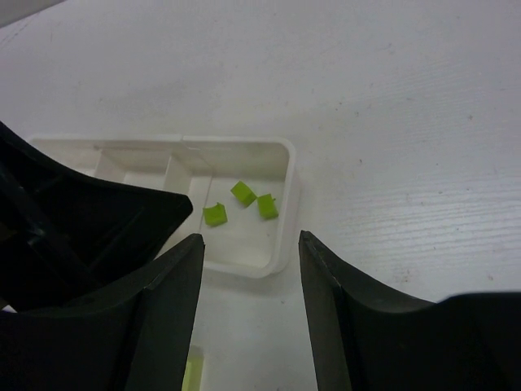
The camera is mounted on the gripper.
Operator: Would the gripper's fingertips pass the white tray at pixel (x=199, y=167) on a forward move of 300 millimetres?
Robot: yes
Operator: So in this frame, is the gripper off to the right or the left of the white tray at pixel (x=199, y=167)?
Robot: right
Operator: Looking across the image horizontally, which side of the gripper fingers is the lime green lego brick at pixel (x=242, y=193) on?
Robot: left
